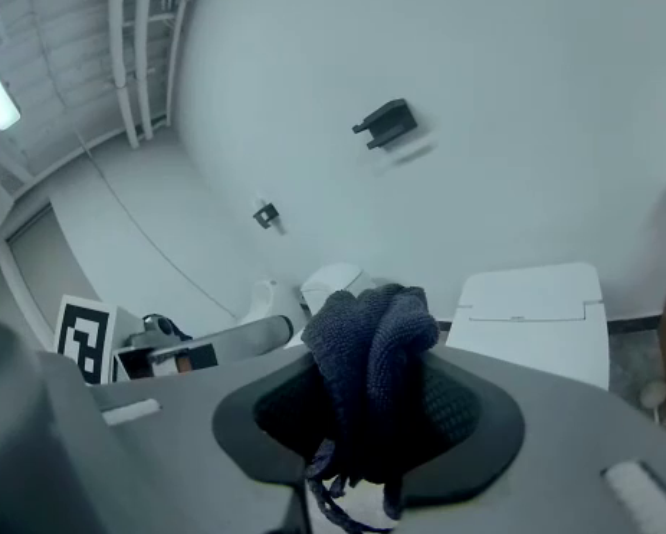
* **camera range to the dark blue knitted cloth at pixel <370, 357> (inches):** 3.5
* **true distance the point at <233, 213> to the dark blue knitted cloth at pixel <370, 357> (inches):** 91.5
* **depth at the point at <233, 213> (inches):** 82.6
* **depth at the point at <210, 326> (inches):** 88.7
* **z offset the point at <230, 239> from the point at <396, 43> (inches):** 78.2
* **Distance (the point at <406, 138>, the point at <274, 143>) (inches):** 29.2
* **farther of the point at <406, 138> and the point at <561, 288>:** point at <406, 138>
